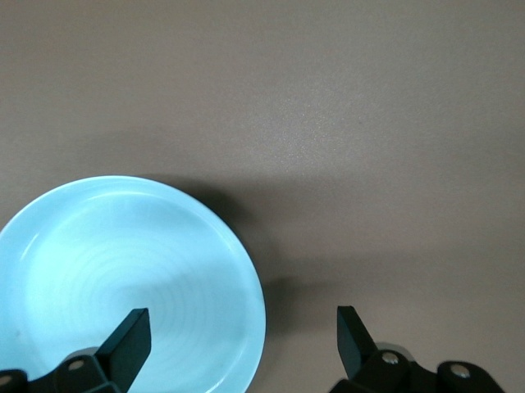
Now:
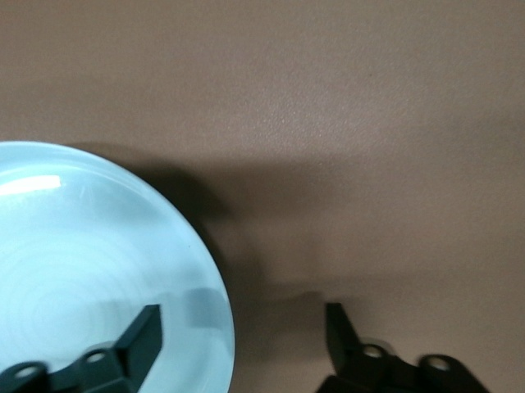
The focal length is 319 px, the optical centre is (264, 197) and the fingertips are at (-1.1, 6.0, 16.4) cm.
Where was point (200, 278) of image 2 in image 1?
[238, 272]
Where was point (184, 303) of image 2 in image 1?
[224, 290]
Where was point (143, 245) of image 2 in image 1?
[194, 247]
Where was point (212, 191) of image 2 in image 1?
[244, 206]
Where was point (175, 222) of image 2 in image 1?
[219, 230]
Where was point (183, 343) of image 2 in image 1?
[223, 321]
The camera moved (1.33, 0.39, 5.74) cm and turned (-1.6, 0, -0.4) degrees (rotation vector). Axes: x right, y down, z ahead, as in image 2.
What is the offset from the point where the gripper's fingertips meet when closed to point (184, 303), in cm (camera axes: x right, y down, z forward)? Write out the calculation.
In image 1: (224, 290)
Lens distortion: small
Without the rotation = (224, 290) rotated by (1.6, 0, 0.4) degrees = (224, 280)
Shift in x = 224 - 184 = 40 px
Pixels from centre = 224 - 264 = -40 px
Depth = (focal length * move right - pixels from centre * move ahead) / shift = (319 * 1.33 - (-40) * 5.74) / 40 = (424.27 - (-229.6)) / 40 = 653.87 / 40 = 16.3 cm
Right of the camera = (x - centre x) * depth / focal length = (184 - 264) * 16.3 / 319 = -4.1 cm
Down from the camera = (y - centre y) * depth / focal length = (303 - 197) * 16.3 / 319 = 5.4 cm
From the fingertips = (right, down, depth) - fingertips = (-4.1, 5.4, 16.3) - (-1.1, 6.0, 16.4) = (-3.0, -0.6, -0.1) cm
Between the fingers? maybe
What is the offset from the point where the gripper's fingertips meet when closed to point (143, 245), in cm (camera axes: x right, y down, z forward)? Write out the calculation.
In image 1: (194, 247)
Lens distortion: small
Without the rotation = (194, 247) rotated by (1.6, 0, 0.4) degrees = (194, 237)
Shift in x = 194 - 143 = 51 px
Pixels from centre = 194 - 264 = -70 px
Depth = (focal length * move right - pixels from centre * move ahead) / shift = (319 * 1.33 - (-70) * 5.74) / 51 = (424.27 - (-401.8)) / 51 = 826.07 / 51 = 16.2 cm
Right of the camera = (x - centre x) * depth / focal length = (143 - 264) * 16.2 / 319 = -6.1 cm
Down from the camera = (y - centre y) * depth / focal length = (245 - 197) * 16.2 / 319 = 2.4 cm
From the fingertips = (right, down, depth) - fingertips = (-6.1, 2.4, 16.2) - (-1.1, 6.0, 16.4) = (-5.0, -3.6, -0.2) cm
Between the fingers? no
